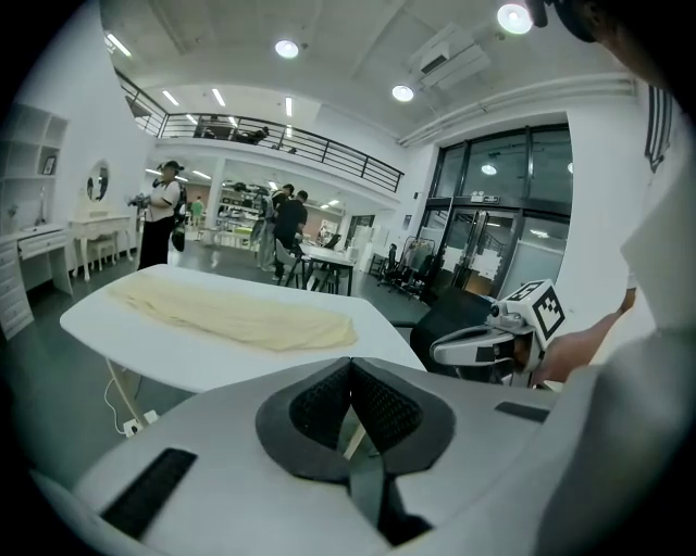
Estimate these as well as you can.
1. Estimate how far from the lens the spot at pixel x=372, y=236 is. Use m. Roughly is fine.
5.78 m.
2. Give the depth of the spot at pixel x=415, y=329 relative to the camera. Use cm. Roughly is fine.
104 cm.
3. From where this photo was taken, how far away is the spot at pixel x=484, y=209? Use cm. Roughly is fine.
280 cm.
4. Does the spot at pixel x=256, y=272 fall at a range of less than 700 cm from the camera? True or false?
True.
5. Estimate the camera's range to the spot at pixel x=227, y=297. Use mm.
554 mm.
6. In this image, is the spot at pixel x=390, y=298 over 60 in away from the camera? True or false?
True.
